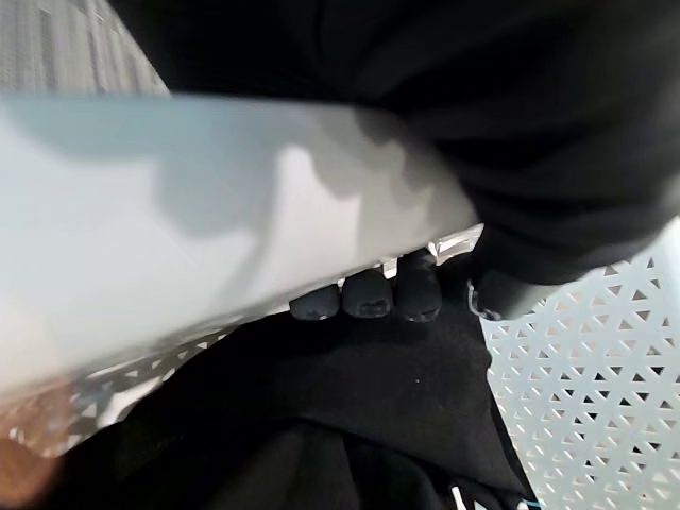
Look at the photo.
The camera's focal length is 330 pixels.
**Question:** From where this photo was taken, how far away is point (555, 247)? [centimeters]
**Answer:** Approximately 7cm

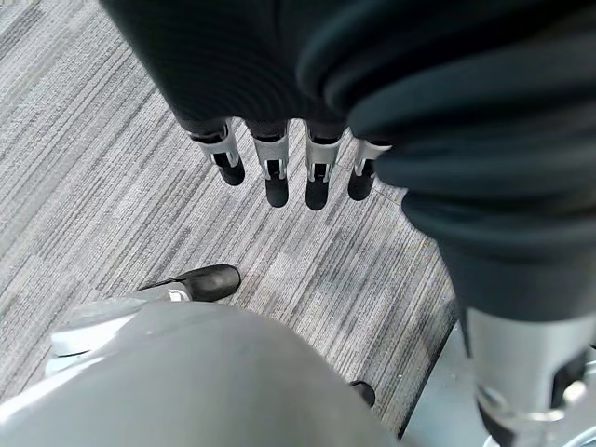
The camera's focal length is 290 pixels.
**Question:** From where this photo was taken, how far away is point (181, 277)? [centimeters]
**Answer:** Approximately 51cm

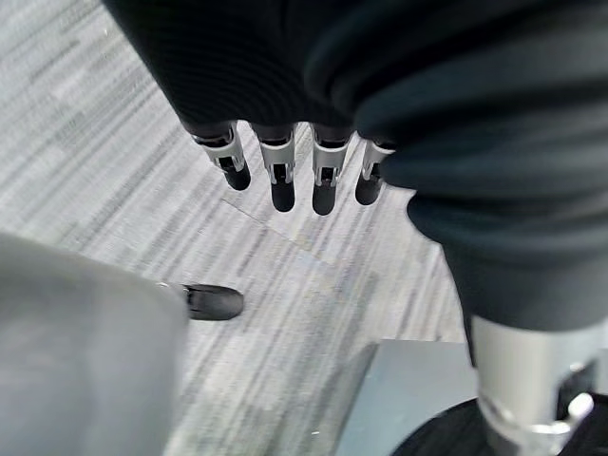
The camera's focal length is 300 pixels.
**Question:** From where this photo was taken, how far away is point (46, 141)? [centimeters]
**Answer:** Approximately 52cm

